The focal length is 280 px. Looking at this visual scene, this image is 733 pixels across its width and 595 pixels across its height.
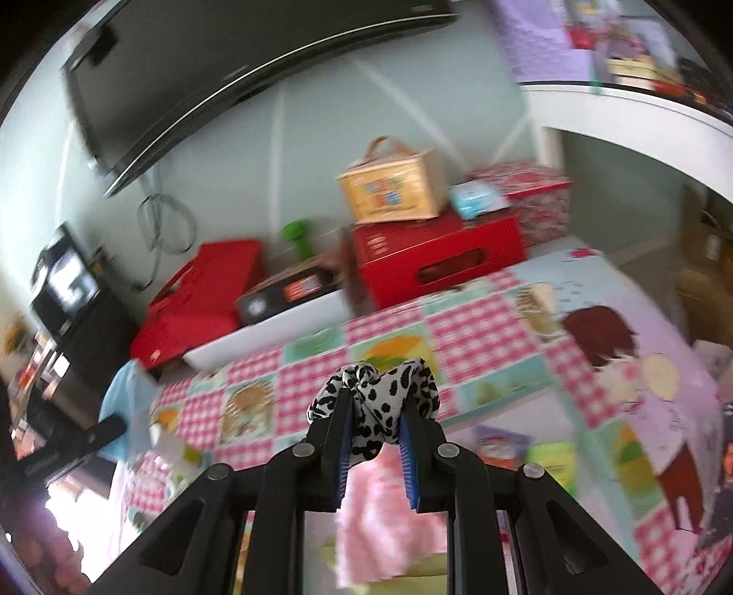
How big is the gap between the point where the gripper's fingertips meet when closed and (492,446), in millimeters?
186

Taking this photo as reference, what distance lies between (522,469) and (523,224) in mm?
616

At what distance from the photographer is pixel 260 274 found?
65.4cm

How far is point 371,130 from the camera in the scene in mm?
561

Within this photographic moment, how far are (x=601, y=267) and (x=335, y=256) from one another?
531 mm

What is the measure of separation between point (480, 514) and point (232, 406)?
46.0 centimetres

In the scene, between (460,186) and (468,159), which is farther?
(468,159)

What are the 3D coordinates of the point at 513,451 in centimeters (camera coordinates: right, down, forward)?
(14.0, 12.7, 23.2)

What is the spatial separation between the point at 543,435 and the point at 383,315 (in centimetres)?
29.5

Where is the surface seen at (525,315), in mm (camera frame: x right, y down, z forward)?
(213, -10, 349)

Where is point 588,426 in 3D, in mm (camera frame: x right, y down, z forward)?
(224, 108, 213)

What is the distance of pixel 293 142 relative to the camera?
1.842ft

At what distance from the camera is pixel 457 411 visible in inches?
11.50

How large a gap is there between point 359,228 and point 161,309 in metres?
0.515

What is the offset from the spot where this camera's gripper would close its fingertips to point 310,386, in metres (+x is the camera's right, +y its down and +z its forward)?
(-0.090, 0.056, 0.265)

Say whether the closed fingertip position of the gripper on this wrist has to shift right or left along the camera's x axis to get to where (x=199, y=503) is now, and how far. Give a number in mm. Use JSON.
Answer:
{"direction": "left", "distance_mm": 45}

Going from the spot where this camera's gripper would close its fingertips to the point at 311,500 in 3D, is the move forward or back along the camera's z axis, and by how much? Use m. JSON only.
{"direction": "back", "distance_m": 0.067}

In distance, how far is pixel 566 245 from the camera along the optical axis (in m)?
0.527

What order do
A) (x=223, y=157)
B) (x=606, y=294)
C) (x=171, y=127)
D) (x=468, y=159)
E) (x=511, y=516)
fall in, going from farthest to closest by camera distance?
1. (x=468, y=159)
2. (x=223, y=157)
3. (x=171, y=127)
4. (x=606, y=294)
5. (x=511, y=516)

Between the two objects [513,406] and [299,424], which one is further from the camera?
[299,424]

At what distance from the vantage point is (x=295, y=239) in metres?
0.678

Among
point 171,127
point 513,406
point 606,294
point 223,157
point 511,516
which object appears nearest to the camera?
point 511,516

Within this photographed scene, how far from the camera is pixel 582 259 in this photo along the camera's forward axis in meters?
0.373

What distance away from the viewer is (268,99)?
476mm

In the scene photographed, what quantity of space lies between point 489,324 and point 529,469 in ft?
1.062

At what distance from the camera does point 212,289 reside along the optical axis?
54.3cm
